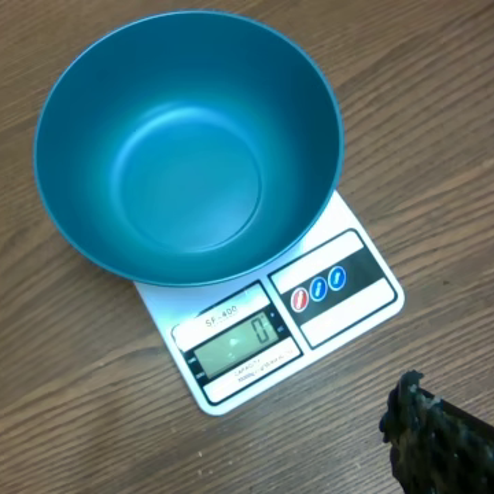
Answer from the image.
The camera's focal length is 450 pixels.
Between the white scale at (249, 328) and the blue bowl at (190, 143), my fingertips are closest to the white scale.
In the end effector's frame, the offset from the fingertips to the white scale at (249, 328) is 1.7 inches to the right, 4.0 inches down and 6.5 inches forward.
